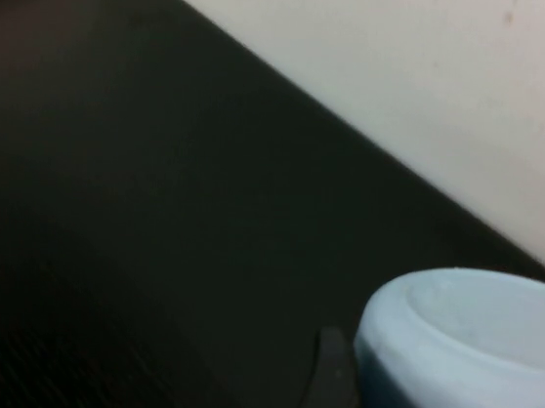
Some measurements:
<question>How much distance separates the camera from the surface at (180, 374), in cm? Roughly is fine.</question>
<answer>roughly 27 centimetres</answer>
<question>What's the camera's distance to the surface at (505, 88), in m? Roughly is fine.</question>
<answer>roughly 0.27 metres</answer>
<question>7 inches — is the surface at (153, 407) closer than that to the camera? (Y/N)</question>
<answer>N</answer>
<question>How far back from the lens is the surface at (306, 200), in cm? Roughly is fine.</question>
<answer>roughly 34 centimetres</answer>
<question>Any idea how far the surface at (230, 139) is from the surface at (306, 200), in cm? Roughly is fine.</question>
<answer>roughly 7 centimetres</answer>
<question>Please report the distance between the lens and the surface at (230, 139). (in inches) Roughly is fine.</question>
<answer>roughly 14 inches</answer>
